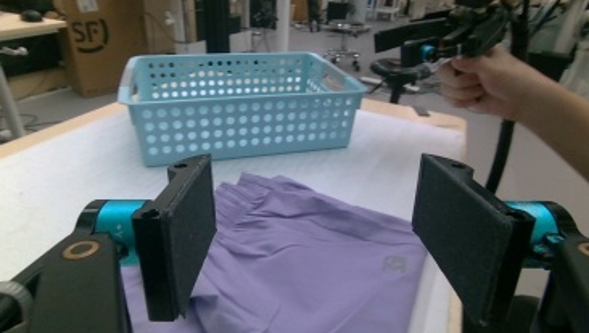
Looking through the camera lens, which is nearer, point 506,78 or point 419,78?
point 506,78

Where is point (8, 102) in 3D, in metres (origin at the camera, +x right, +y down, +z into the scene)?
(-1.347, -0.304, 1.605)

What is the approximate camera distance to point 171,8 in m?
2.354

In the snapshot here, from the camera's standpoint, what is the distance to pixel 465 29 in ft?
1.203

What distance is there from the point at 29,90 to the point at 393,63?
7.718 ft

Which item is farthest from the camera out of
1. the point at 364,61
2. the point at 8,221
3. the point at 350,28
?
the point at 350,28

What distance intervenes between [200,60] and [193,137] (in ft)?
0.665

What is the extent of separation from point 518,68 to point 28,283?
473 millimetres

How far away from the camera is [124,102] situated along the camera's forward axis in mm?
370

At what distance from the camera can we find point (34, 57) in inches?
88.42

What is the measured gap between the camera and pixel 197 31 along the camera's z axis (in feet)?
8.335

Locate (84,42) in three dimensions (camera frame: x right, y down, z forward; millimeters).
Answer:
(-1373, -810, 2251)

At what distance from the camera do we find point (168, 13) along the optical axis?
93.69 inches

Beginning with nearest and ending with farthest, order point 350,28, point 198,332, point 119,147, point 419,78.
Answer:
point 198,332 → point 119,147 → point 419,78 → point 350,28

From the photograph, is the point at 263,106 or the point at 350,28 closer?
the point at 263,106

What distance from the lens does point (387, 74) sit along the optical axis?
1888 mm

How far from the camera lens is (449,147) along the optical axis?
1.710ft

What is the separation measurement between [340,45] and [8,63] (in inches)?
112.86

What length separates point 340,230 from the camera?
1.064 ft

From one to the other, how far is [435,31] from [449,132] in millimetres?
213

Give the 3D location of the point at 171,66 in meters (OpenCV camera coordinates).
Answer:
(-0.194, -0.157, 0.547)

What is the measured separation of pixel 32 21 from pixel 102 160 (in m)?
1.359

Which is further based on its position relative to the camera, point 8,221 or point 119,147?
point 119,147
